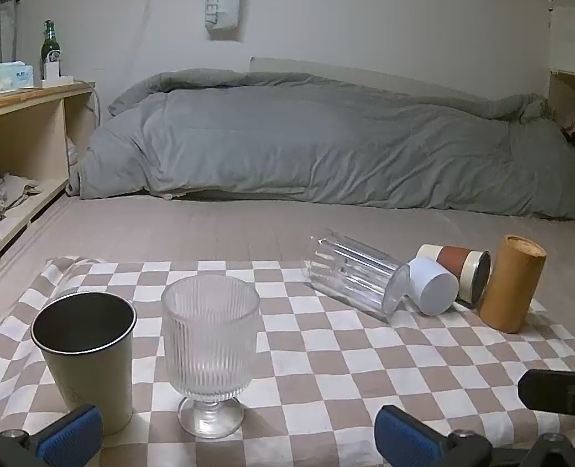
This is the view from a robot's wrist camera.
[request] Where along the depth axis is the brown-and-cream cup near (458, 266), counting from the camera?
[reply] 553 mm
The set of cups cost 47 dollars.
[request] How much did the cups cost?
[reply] The set of cups cost 47 dollars.
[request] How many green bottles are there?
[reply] One
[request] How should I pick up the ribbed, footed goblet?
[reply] Grip it gently around the bowl and keep it upright, since it may be breakable.
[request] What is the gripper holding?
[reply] Nothing
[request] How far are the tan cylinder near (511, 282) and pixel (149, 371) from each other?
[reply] 457 mm
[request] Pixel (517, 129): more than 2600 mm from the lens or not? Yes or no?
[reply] no
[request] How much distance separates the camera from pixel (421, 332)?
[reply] 490 mm
